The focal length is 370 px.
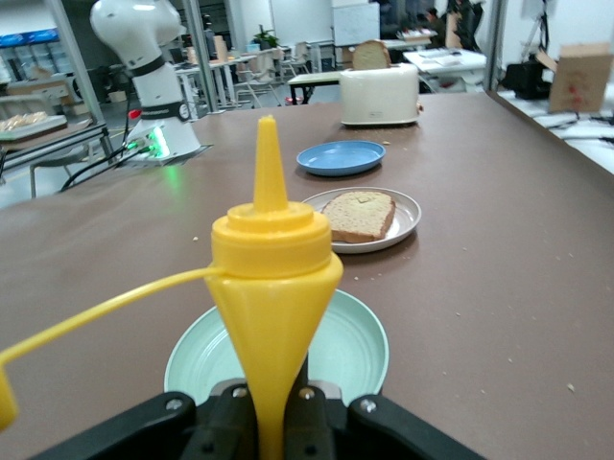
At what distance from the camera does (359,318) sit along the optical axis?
1.225 ft

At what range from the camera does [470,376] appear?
319mm

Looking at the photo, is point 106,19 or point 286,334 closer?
point 286,334

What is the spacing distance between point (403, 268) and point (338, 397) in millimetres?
352

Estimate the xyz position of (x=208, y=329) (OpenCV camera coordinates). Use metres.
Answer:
(-0.104, 0.101, 0.382)

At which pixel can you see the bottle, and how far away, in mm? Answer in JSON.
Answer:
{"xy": [273, 287], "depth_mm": 106}

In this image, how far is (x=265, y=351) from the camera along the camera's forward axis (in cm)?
11.0

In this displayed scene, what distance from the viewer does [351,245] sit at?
0.483m

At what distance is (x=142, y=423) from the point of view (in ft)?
0.334

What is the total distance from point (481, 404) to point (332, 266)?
0.837 feet

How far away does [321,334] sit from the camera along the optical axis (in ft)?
1.231

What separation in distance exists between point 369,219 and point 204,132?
96.5 centimetres

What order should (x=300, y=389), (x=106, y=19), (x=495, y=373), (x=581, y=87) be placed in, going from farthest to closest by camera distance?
(x=581, y=87), (x=106, y=19), (x=495, y=373), (x=300, y=389)

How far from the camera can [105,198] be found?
0.815 m

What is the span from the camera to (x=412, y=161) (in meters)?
0.827

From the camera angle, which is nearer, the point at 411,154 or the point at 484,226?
the point at 484,226

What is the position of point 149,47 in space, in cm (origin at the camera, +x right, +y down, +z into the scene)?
(-40.0, -46.0, 91.8)
